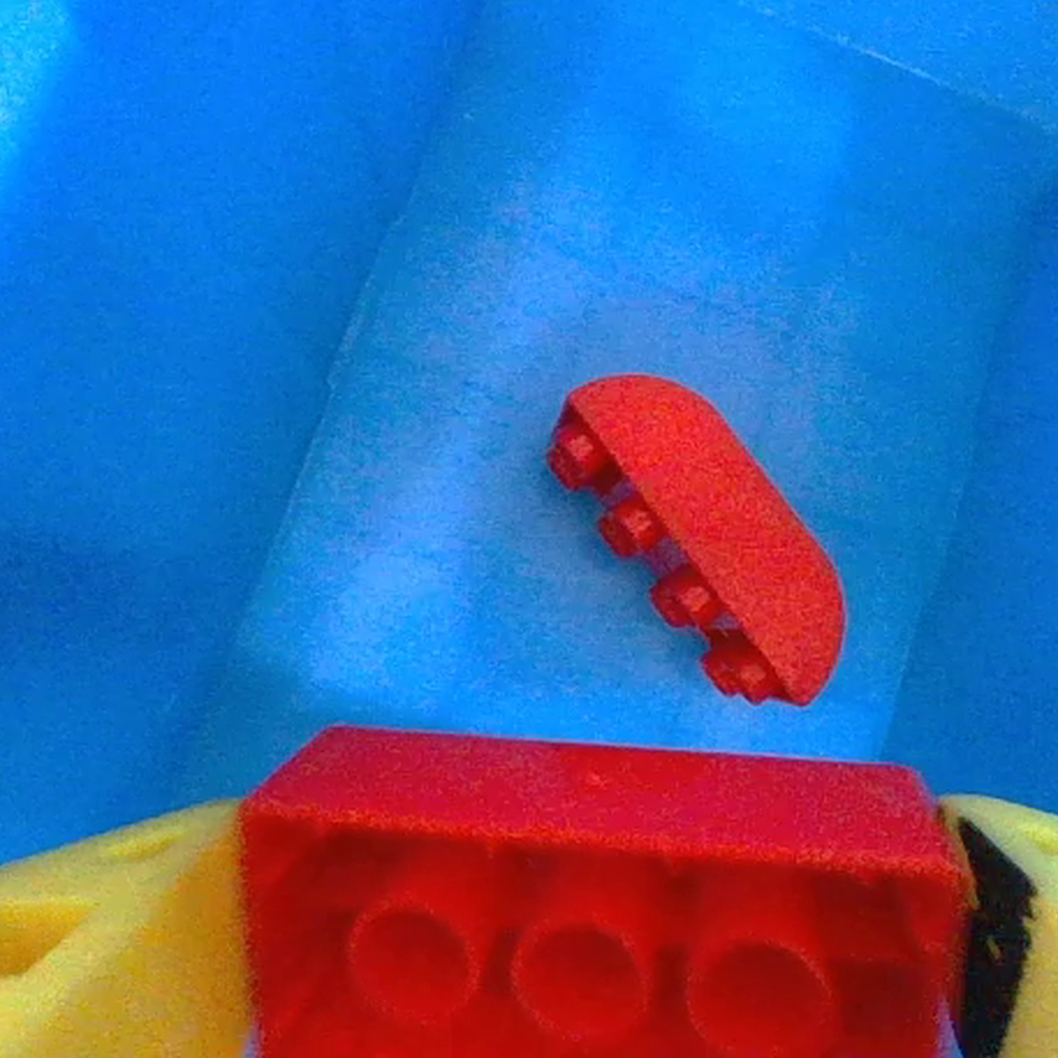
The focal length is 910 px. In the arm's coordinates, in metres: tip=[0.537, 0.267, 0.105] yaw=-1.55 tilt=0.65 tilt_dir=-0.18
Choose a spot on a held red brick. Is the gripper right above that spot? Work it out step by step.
Held red brick: at (598, 850)
Spot straight below the gripper: (601, 848)
Gap right in the picture ≈ -0.003 m
Gap up in the picture ≈ 0.003 m
Picture right, in the arm's axes = (cos(yaw), sin(yaw)) = (cos(-1.55), sin(-1.55)) = (0.021, -1.000)
Picture up, in the arm's axes = (-sin(yaw), cos(yaw)) = (1.000, 0.021)
Move = gap right * picture right + gap up * picture up = -0.003 * (0.021, -1.000) + 0.003 * (1.000, 0.021) = (0.003, 0.003) m
New position = tip + move = (0.537, 0.267) + (0.003, 0.003) = (0.540, 0.270) m
Length of the move = sqrt(0.003^2 + 0.003^2) = 0.004 m
Lined up (within 0.02 m)? 0.004 < 0.02, so yes
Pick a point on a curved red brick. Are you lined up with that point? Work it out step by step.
Curved red brick: at (704, 538)
Spot straight below the gripper: (601, 848)
Gap right in the picture ≈ 0.024 m
Gap up in the picture ≈ 0.039 m
Picture right, in the arm's axes = (cos(yaw), sin(yaw)) = (cos(-1.55), sin(-1.55)) = (0.021, -1.000)
Picture up, in the arm's axes = (-sin(yaw), cos(yaw)) = (1.000, 0.021)
Move = gap right * picture right + gap up * picture up = 0.024 * (0.021, -1.000) + 0.039 * (1.000, 0.021) = (0.040, -0.023) m
New position = tip + move = (0.537, 0.267) + (0.040, -0.023) = (0.577, 0.244) m
Length of the move = sqrt(0.040^2 + (-0.023)^2) = 0.046 m
Lined up (within 0.02 m)? 0.046 >= 0.02, so no
